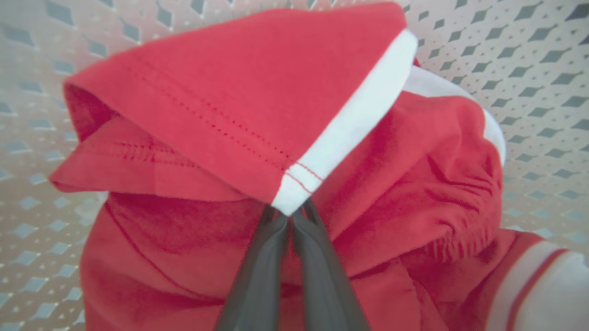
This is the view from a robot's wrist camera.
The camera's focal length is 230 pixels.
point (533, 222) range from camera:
215 millimeters
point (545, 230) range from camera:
213 millimeters
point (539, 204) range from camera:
218 millimeters
